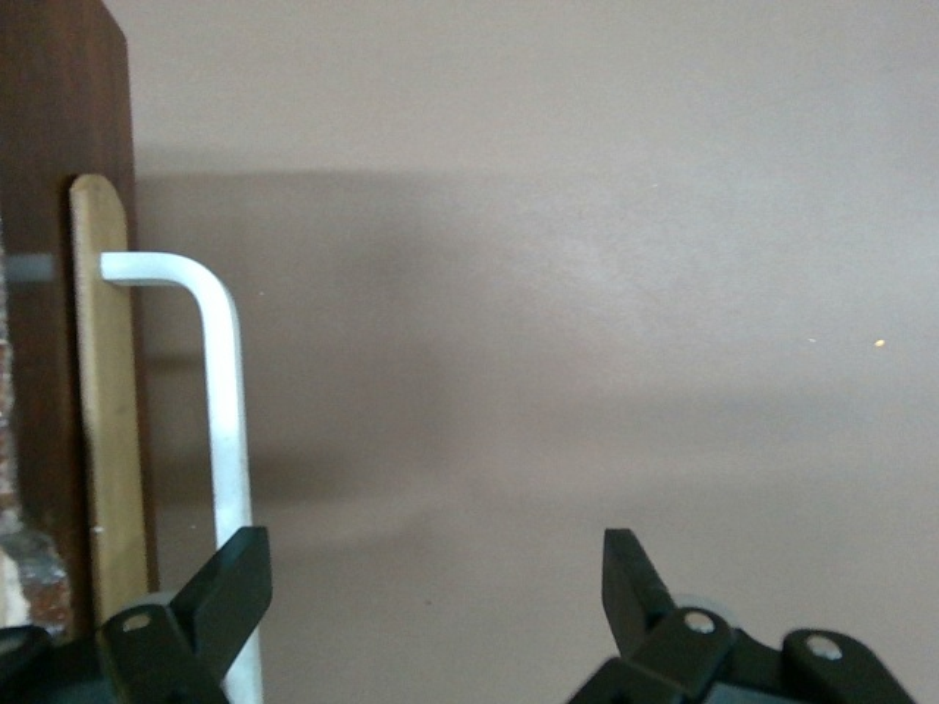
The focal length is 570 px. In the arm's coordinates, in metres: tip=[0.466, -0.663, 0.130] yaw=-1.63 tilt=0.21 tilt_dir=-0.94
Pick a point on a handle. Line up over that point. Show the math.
Handle: at (220, 411)
Spot straight below the gripper: (413, 487)
Offset right in the picture ≈ -0.058 m
Offset up in the picture ≈ 0.049 m
Picture right, in the arm's axes = (cos(yaw), sin(yaw)) = (cos(-1.63), sin(-1.63)) = (-0.059, -0.998)
Picture up, in the arm's axes = (-sin(yaw), cos(yaw)) = (0.998, -0.059)
Move = offset right × picture right + offset up × picture up = -0.058 × (-0.059, -0.998) + 0.049 × (0.998, -0.059) = (0.052, 0.055) m
Target = tip + move = (0.466, -0.663) + (0.052, 0.055) = (0.518, -0.608) m
Length of the move = √(0.052² + 0.055²) = 0.076 m
Lined up to begin with (within 0.02 m)? 0.076 ≥ 0.02, so no
